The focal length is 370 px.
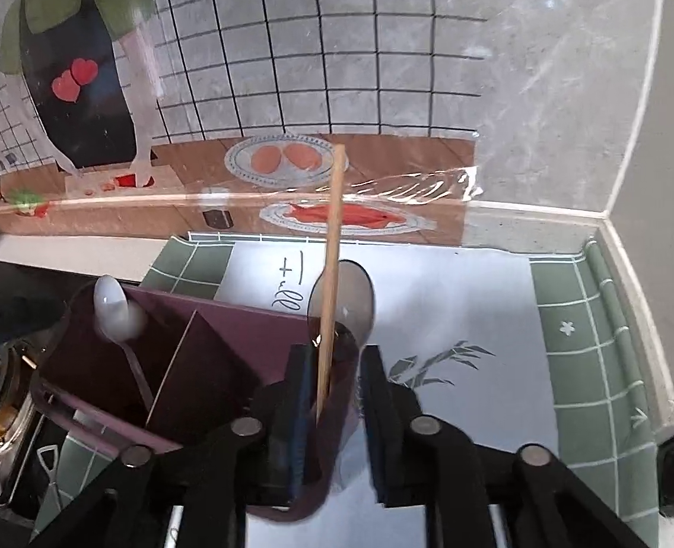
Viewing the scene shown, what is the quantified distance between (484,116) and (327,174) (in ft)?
0.482

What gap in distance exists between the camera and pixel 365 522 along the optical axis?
0.640ft

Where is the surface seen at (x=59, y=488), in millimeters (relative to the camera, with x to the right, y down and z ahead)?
(-227, 179, 196)

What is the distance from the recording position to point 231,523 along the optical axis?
0.050 m

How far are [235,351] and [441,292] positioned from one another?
18.5 cm

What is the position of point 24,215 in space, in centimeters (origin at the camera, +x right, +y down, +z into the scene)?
(-51.4, -9.1, 43.3)

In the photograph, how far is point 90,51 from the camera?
0.246 metres

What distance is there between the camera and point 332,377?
0.154 metres

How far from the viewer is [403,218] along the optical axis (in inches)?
12.81

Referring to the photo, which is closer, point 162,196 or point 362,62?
point 362,62

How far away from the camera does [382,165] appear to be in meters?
0.304

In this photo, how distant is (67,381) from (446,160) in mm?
333

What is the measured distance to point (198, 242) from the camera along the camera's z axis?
0.387 meters

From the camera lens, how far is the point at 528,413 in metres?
0.228

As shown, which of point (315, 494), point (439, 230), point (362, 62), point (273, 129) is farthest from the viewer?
point (439, 230)

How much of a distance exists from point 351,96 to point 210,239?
219mm

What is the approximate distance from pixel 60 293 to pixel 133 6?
33.2 cm

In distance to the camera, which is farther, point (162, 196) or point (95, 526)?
point (162, 196)

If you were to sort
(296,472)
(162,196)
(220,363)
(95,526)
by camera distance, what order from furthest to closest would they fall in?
(162,196) → (220,363) → (296,472) → (95,526)

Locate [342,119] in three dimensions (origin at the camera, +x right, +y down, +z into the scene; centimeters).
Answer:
(0.4, -12.5, 28.0)

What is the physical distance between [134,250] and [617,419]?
1.684 ft

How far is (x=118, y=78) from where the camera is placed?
0.269m

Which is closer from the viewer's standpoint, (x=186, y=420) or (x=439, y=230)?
(x=186, y=420)
